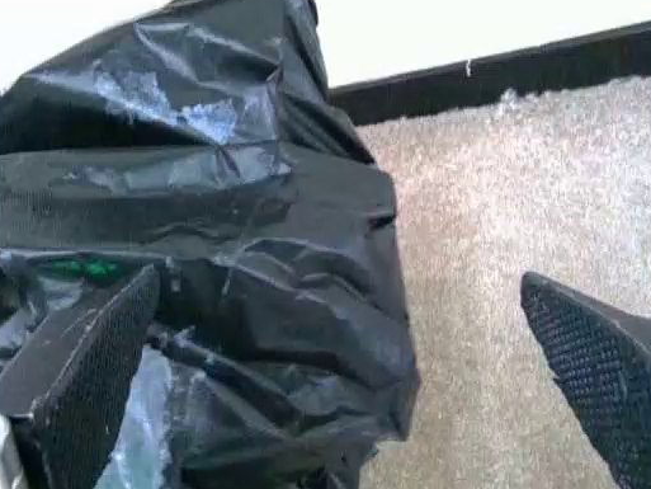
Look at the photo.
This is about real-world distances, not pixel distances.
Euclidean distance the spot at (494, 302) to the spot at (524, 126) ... 184 mm
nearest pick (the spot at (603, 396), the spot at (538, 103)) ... The spot at (603, 396)
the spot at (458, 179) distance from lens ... 507 mm
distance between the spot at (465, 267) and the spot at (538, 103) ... 190 mm
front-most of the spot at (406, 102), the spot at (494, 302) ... The spot at (494, 302)
